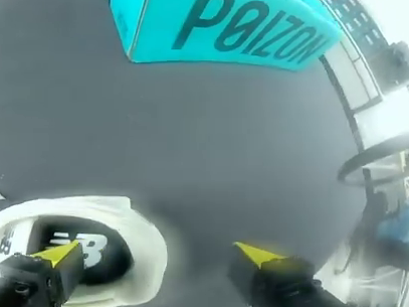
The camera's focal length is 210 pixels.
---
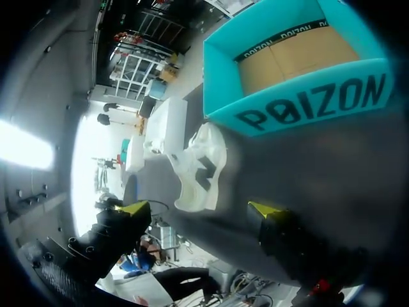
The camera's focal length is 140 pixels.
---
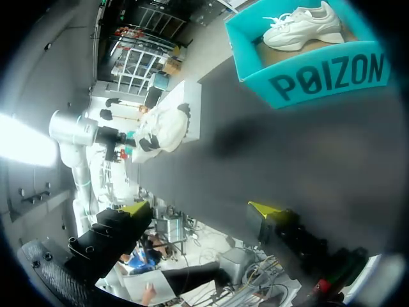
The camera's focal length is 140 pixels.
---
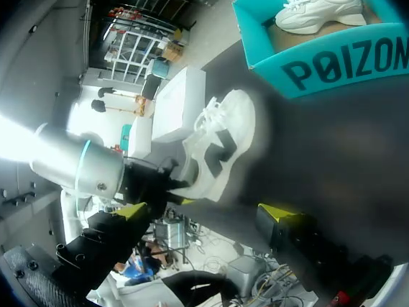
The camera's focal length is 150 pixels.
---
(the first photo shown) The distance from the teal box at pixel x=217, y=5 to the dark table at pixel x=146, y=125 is 16 centimeters.
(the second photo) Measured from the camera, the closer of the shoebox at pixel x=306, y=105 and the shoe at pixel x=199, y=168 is the shoebox.
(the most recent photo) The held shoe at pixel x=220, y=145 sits 33 centimeters from the camera.
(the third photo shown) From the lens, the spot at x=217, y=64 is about 174 centimeters away.
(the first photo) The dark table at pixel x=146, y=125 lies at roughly 23 centimeters from the camera.
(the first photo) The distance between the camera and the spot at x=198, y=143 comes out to 26 centimeters.
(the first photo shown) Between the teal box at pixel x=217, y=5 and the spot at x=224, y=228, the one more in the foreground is the teal box at pixel x=217, y=5.
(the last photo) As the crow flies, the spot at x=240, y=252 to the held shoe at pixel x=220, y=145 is 137 centimeters.
